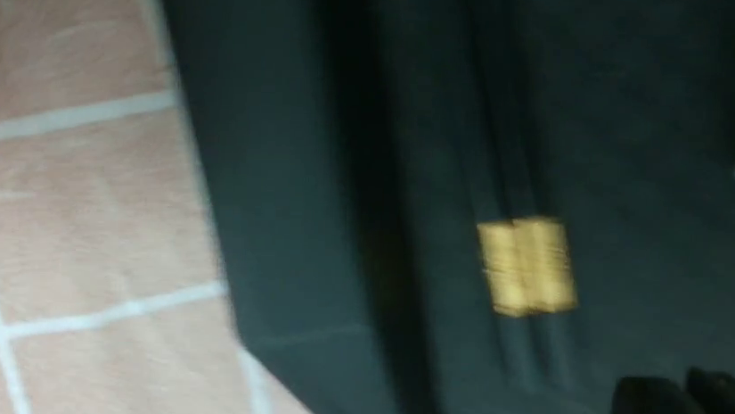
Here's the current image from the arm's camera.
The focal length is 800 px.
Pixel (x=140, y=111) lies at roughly 0.162 m from the camera.
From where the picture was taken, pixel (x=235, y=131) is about 0.142 m away.
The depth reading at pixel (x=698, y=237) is 0.170 m.
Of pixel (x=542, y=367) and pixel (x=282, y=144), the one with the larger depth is pixel (x=542, y=367).
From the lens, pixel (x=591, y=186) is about 0.165 m away.
